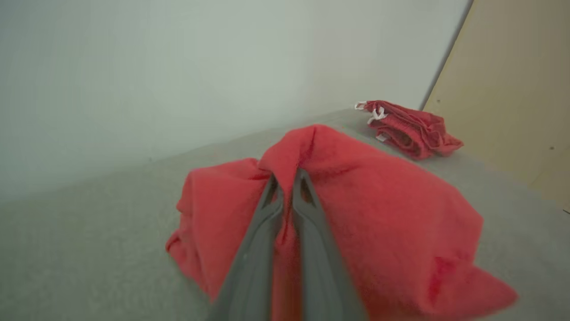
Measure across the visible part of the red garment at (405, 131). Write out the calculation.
Actual size ≈ 16.8 cm
Edge pixels: (371, 122), (461, 146)
Size in pixels = √((461 − 371)² + (146 − 122)²) = 93 px
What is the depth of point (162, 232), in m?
0.185
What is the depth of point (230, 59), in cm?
43.2
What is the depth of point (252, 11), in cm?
41.2
